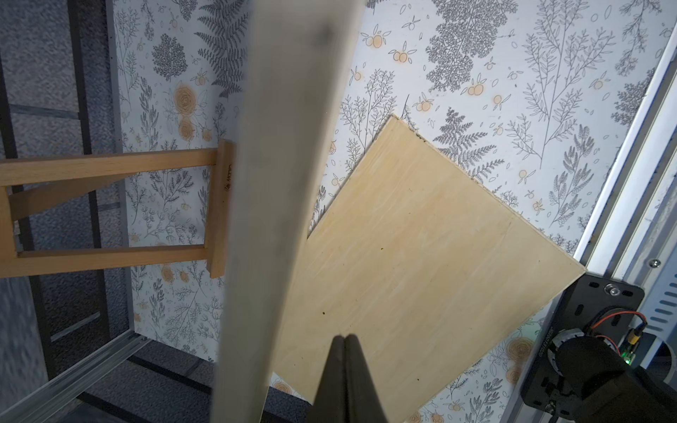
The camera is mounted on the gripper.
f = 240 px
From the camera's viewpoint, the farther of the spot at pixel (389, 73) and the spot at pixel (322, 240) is the spot at pixel (322, 240).
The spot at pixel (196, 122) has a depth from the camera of 37 centimetres.
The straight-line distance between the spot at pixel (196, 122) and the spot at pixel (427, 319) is 45 centimetres.
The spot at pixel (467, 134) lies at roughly 29 centimetres from the camera.
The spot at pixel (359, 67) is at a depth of 30 centimetres.
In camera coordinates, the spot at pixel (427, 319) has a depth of 35 centimetres.
